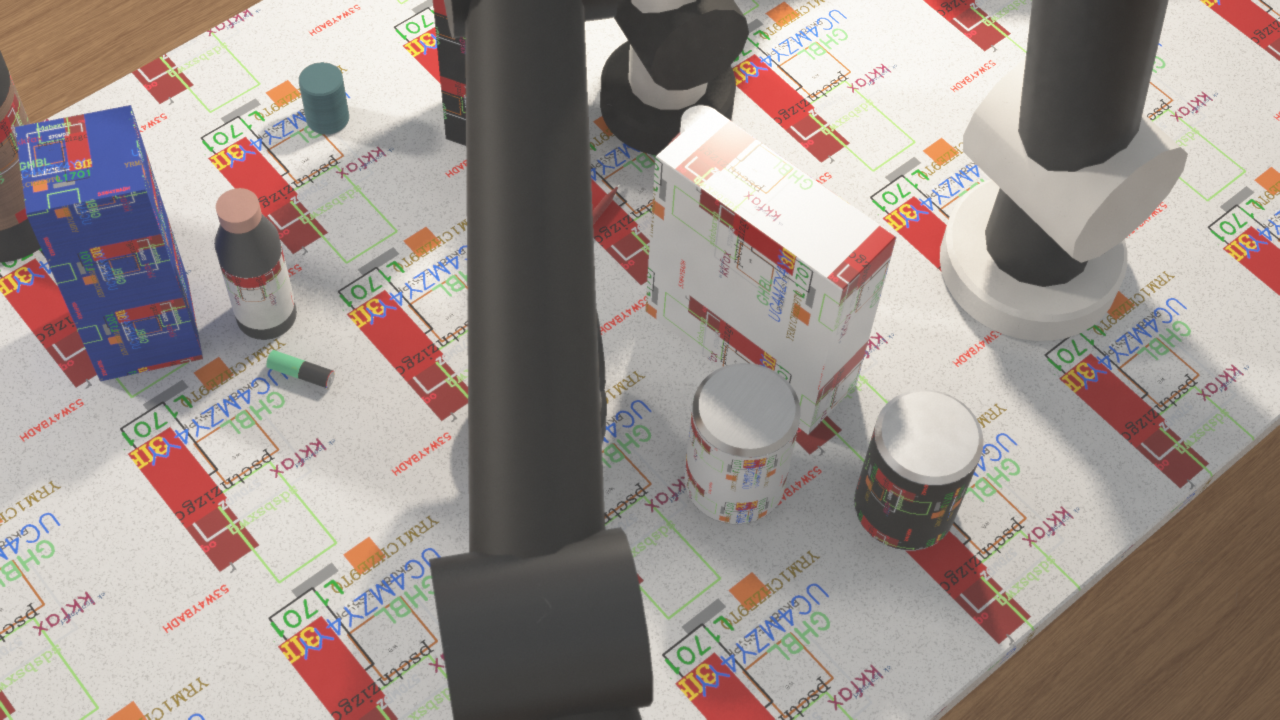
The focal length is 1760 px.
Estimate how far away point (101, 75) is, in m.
2.371
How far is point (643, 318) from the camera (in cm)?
136.4
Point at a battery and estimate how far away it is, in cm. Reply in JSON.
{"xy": [300, 369], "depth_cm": 131.3}
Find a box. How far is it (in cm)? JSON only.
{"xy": [108, 241], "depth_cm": 118.3}
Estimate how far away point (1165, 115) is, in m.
1.489
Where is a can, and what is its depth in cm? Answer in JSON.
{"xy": [740, 442], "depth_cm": 118.3}
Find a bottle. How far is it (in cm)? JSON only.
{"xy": [253, 267], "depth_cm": 126.1}
